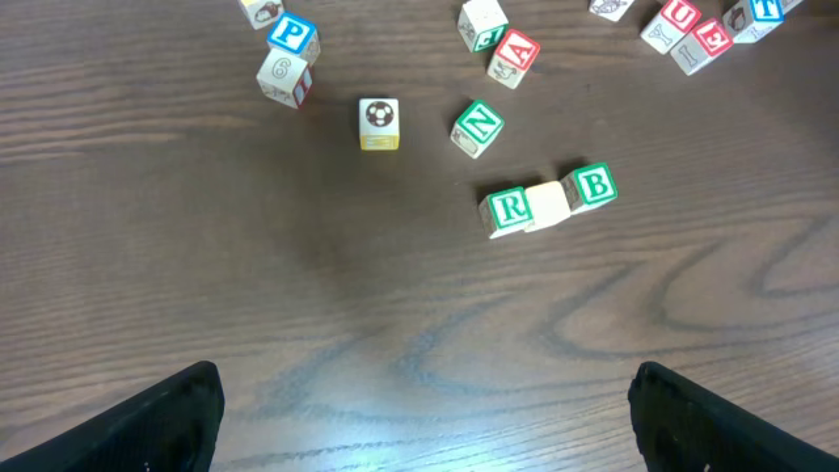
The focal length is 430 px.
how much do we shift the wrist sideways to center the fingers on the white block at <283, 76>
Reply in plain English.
For the fingers to line up with the white block at <283, 76>, the hand should shift 4.2 in left.
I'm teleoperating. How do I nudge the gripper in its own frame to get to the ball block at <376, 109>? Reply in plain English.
In the end effector's own frame, reaching the ball block at <376, 109> takes a move of 1.4 in left, 0.6 in up and 10.4 in forward.
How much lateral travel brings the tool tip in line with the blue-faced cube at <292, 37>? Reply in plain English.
Centering the tool tip on the blue-faced cube at <292, 37> calls for a sideways translation of 4.0 in left.
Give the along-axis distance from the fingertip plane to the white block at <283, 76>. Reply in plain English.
Measured along the approach axis, the fingertips are short of the white block at <283, 76> by 10.7 in.
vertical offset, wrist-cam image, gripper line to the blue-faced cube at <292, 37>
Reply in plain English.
In the end effector frame, the vertical misalignment between the approach axis and the blue-faced cube at <292, 37> is 2.6 in up.
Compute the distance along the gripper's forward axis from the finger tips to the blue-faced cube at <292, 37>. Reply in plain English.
The remaining forward travel before the fingers are even with the blue-faced cube at <292, 37> is 11.5 in.
